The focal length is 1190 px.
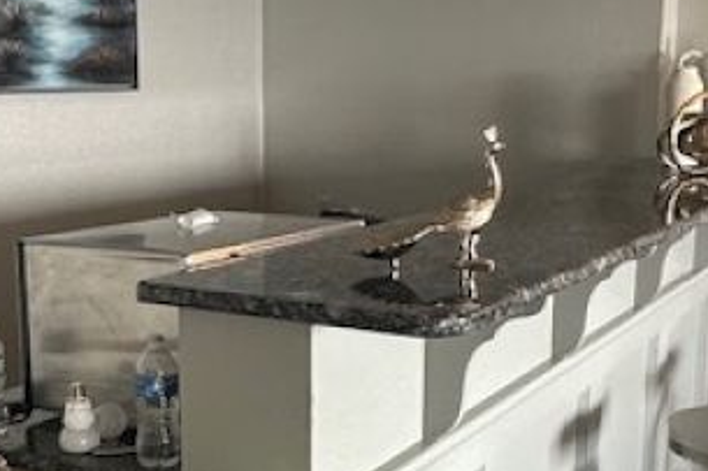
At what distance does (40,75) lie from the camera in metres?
3.58

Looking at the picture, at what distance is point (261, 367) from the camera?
1617mm

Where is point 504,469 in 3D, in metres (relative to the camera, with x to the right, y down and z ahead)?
(0.29, 0.45, 2.29)

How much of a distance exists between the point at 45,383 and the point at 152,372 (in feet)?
1.03

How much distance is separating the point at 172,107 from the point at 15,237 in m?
0.88

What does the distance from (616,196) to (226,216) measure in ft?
3.03

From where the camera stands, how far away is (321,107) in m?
4.55

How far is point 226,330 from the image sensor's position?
5.38ft

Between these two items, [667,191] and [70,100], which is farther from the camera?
[70,100]

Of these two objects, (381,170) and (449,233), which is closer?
(449,233)

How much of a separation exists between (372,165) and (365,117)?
182mm

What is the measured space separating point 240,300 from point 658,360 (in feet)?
6.79

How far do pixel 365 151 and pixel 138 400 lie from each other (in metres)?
2.76

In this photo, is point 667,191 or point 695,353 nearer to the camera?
point 667,191

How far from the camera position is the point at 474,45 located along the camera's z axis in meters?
4.25

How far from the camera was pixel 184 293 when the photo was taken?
5.15 feet

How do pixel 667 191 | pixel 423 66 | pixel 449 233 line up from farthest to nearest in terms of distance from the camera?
1. pixel 423 66
2. pixel 667 191
3. pixel 449 233

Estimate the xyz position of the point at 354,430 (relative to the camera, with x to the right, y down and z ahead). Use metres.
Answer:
(0.00, 0.28, 1.71)

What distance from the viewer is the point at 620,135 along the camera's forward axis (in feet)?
13.3

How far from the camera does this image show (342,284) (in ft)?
5.22

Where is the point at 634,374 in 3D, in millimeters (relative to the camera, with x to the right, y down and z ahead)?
(739, 367, 3126)

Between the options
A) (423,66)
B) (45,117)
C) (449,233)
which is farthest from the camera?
(423,66)

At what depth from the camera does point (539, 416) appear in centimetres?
246
